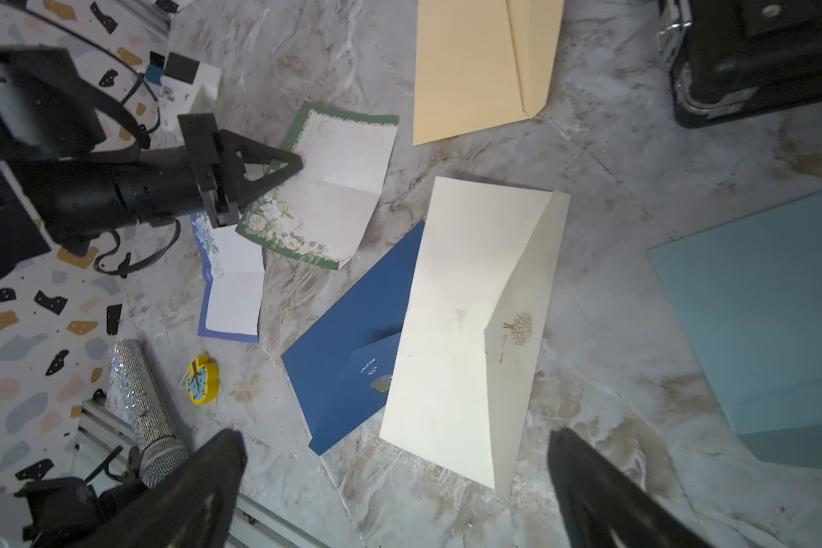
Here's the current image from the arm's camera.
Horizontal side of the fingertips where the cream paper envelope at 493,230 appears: right
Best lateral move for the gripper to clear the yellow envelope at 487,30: left.
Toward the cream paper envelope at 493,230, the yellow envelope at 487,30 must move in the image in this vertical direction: down.
